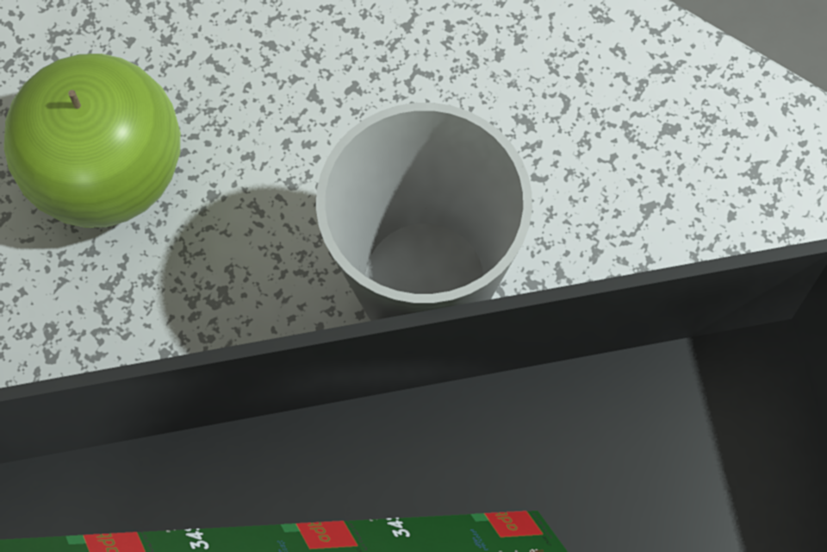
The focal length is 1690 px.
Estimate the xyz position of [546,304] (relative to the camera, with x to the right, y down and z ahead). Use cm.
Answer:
(4.4, 1.0, 56.0)

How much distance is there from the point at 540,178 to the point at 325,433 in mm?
130

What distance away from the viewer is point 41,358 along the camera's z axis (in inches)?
24.82

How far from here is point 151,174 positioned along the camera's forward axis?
61.1 centimetres

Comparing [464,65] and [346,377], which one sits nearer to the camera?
[346,377]

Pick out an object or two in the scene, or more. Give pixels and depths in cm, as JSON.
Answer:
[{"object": "cup", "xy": [423, 208], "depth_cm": 63.3}]

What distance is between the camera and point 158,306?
63.7 cm

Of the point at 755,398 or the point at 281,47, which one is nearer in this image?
the point at 755,398

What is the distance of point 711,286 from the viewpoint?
0.575 m

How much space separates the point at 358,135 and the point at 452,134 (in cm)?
3.4

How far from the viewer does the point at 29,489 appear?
0.611 metres

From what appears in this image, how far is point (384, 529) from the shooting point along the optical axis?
534 mm

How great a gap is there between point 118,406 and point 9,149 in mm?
107

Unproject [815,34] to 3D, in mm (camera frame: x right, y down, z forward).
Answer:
(359, -215, 1513)

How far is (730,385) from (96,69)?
0.258m

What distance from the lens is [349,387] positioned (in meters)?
0.607

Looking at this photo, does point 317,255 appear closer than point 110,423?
No

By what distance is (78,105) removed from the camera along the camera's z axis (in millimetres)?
598
